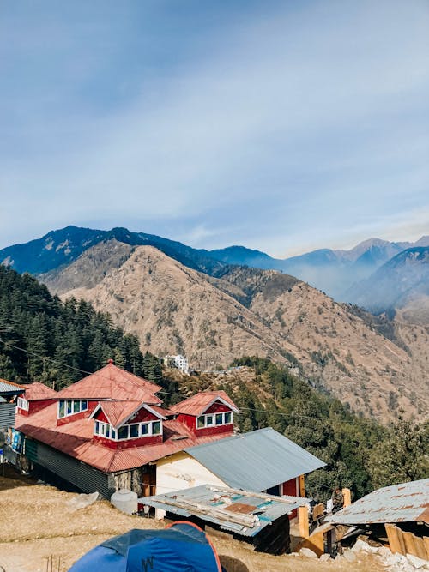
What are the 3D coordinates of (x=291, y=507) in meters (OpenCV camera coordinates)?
(2.61, 7.53, 14.50)

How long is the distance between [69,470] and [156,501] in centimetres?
1792

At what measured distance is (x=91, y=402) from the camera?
3591 cm

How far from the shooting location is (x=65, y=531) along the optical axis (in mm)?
15383

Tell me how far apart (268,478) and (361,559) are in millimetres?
10426

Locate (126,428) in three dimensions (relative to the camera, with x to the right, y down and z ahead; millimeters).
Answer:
(-6125, 9919, 29703)

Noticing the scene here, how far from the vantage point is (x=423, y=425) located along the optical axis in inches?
1939

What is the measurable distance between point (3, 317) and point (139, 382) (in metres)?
47.9

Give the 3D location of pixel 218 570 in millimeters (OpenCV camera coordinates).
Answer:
(86, 6381, 9555)

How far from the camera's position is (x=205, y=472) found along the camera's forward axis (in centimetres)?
2489

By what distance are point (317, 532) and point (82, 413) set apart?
24.2m

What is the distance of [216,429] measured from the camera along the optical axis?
3709 cm

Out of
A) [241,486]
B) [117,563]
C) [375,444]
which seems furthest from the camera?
[375,444]

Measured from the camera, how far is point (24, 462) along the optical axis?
118 feet

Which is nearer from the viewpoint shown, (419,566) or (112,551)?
(112,551)

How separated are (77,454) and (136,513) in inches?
412

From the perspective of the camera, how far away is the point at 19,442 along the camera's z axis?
37.8 metres

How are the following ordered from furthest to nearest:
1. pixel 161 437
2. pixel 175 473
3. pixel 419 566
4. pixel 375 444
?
1. pixel 375 444
2. pixel 161 437
3. pixel 175 473
4. pixel 419 566

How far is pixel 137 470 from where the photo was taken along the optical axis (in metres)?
28.2

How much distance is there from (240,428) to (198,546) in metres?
58.4

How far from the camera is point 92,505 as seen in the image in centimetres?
1831

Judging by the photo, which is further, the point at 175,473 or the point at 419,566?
the point at 175,473

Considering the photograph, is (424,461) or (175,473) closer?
(175,473)
